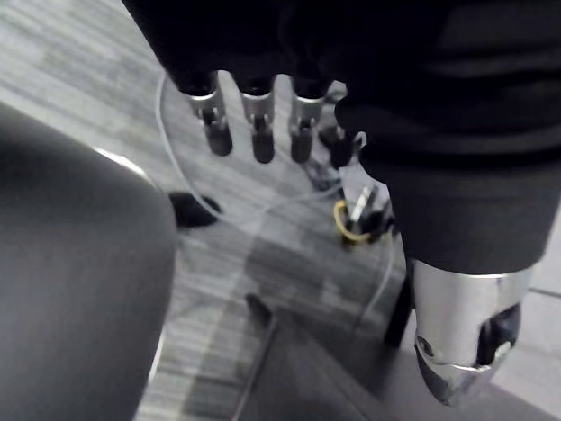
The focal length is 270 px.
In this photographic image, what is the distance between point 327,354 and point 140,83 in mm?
599

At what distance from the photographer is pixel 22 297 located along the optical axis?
0.319 ft

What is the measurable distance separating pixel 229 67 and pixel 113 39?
0.63m

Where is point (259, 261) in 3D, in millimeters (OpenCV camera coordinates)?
(-47, 120, 633)

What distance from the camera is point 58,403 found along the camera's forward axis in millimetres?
105

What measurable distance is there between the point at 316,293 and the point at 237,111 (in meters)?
0.48

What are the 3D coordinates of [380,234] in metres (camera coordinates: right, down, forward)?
(0.266, 0.063, 0.708)

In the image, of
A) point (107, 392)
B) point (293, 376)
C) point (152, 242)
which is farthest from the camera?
point (293, 376)

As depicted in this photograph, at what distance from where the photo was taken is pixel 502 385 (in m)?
0.48

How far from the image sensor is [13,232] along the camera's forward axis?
10.0cm

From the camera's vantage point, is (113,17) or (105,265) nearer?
(105,265)

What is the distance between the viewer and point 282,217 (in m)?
0.65

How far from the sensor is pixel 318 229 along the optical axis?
68.5 centimetres

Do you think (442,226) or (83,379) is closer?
(442,226)

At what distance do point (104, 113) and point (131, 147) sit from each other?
0.248ft

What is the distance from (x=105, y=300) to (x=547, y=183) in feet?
0.53

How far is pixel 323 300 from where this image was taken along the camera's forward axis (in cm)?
68.6

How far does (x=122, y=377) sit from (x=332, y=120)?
0.67 m

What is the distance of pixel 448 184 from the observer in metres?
0.07

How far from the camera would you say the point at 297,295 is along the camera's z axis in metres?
0.66

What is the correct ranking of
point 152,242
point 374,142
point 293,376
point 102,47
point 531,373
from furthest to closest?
point 102,47
point 531,373
point 293,376
point 152,242
point 374,142

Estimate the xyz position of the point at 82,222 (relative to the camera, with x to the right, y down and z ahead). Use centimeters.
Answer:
(-8.8, 0.5, 12.2)

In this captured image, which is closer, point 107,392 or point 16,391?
point 16,391
